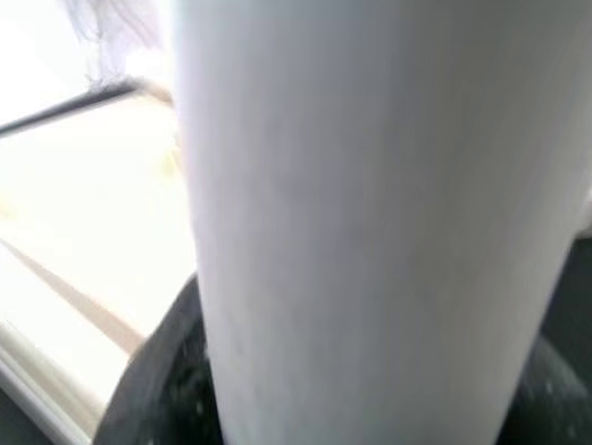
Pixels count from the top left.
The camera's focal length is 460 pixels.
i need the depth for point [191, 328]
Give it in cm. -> 6.7 centimetres
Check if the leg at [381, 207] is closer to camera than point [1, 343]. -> yep
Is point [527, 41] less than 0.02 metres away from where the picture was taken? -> nope
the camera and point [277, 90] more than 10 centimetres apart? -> nope
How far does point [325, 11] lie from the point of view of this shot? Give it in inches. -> 1.5 inches
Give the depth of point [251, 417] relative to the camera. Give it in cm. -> 5.8 centimetres
